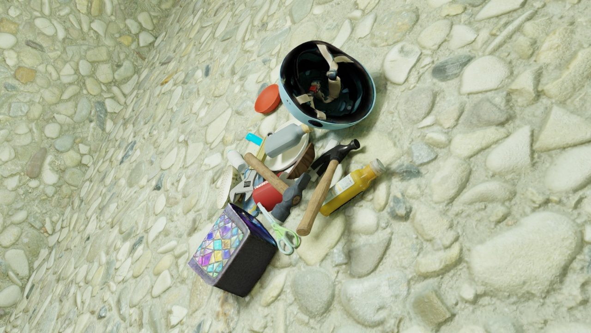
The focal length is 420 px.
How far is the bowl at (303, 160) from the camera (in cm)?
114.1
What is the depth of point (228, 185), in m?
1.305
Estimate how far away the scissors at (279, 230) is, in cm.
111.8
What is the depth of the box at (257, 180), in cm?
131.1
